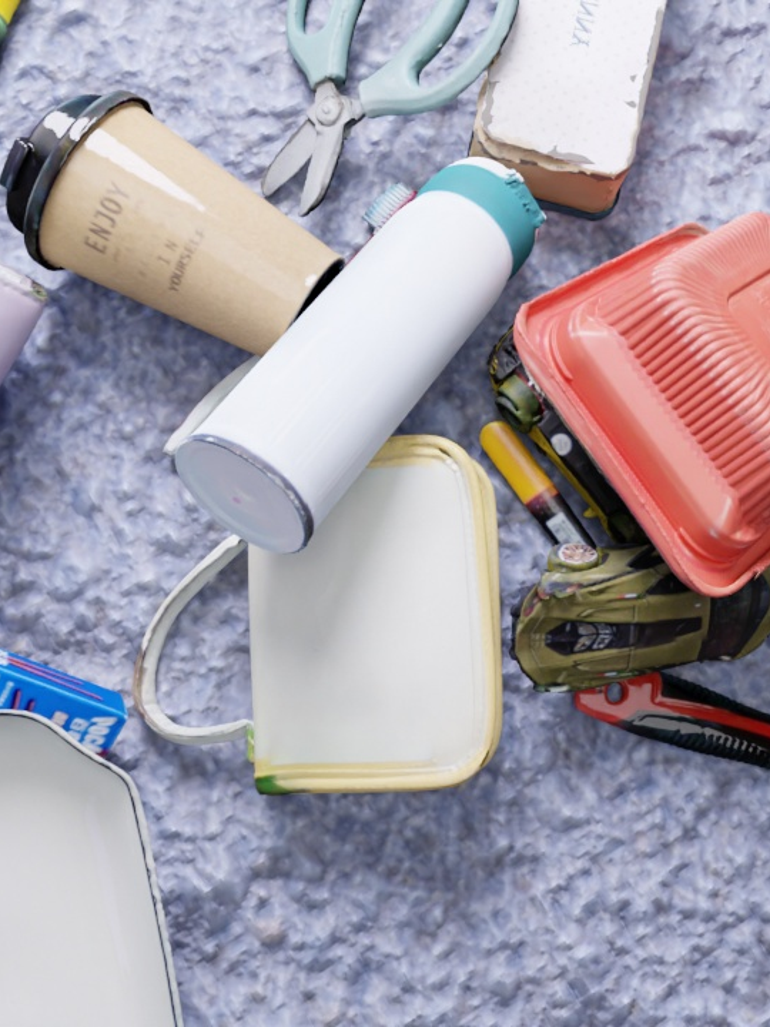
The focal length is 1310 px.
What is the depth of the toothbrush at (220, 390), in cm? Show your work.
Opposite edges: (405, 186), (164, 445)
Physical span parallel to the image plane ≈ 17.9 cm
Apparent span = √((405 - 164)² + (445 - 186)²) = 354 px
Distance from the camera = focal length · physical span / apparent span = 1310 · 17.9 / 354 = 66.2 cm
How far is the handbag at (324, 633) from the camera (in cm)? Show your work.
Opposite edges: (135, 661), (501, 661)
Physical span parallel to the image plane ≈ 17.7 cm
Apparent span = 501 - 135 = 366 px
Distance from the camera = focal length · physical span / apparent span = 1310 · 17.7 / 366 = 63.4 cm
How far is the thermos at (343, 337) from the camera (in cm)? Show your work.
Opposite edges: (503, 165), (223, 525)
Physical span parallel to the image plane ≈ 21.2 cm
Apparent span = √((503 - 223)² + (525 - 165)²) = 456 px
Distance from the camera = focal length · physical span / apparent span = 1310 · 21.2 / 456 = 60.9 cm
